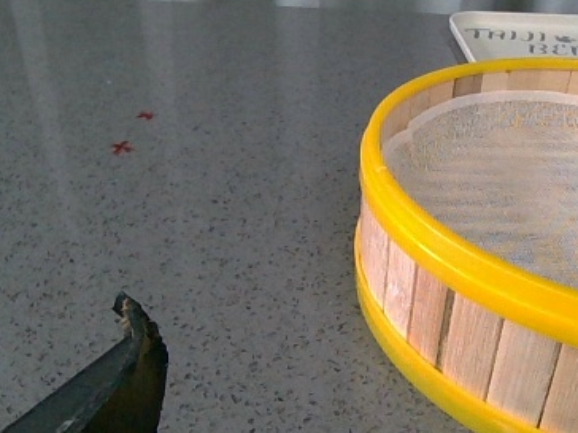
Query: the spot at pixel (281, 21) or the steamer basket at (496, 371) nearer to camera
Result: The steamer basket at (496, 371)
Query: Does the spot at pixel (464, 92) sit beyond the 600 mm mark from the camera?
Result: No
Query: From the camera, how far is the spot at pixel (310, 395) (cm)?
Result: About 22.8 cm
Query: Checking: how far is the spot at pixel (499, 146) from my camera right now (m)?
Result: About 0.324 m
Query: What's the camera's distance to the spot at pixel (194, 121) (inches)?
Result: About 16.9 in
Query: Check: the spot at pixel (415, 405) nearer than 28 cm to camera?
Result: Yes
